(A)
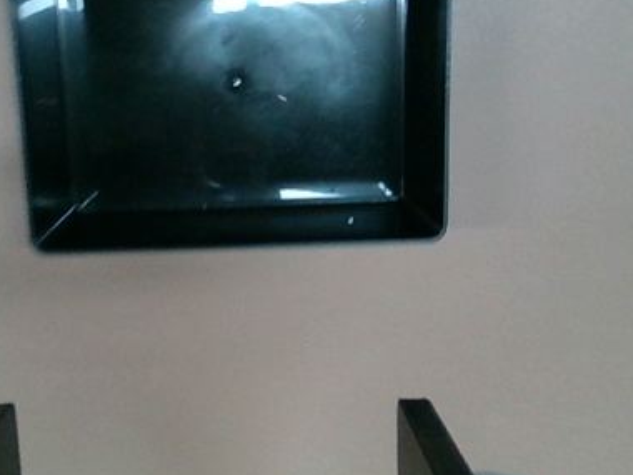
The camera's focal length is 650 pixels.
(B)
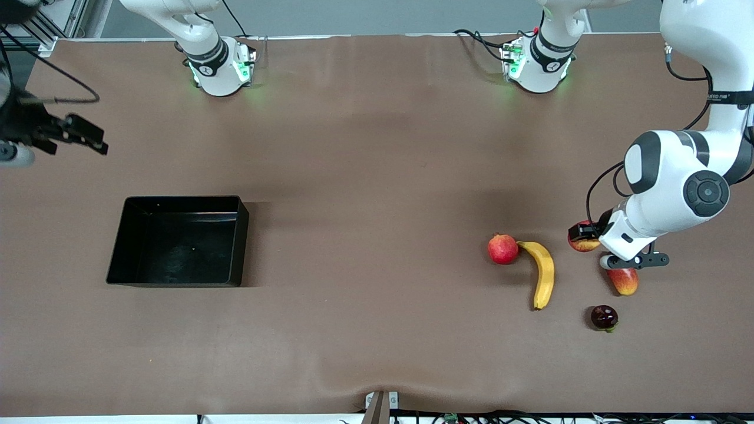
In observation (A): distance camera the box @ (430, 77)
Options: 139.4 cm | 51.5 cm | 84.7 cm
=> 51.5 cm
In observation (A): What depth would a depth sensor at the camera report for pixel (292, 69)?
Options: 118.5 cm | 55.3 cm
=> 55.3 cm
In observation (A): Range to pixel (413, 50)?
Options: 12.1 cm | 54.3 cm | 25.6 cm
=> 54.3 cm
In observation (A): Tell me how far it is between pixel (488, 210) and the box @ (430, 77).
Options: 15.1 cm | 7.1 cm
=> 15.1 cm
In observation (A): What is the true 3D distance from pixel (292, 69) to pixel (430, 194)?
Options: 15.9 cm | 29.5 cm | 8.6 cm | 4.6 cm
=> 15.9 cm
